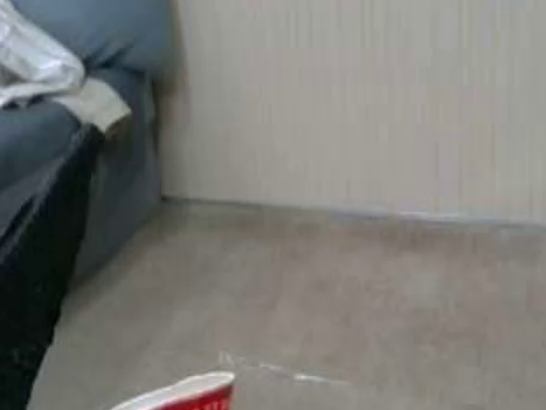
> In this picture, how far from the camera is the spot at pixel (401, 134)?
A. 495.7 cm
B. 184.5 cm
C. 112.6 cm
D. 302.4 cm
C
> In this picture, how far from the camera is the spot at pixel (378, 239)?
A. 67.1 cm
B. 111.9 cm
B
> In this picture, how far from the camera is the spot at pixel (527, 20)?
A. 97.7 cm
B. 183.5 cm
A
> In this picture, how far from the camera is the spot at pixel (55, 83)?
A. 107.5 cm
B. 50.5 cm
A
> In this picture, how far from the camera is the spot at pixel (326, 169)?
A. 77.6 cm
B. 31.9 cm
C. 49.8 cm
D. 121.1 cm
D
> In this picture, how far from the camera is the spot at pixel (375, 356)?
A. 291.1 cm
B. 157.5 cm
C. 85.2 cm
C
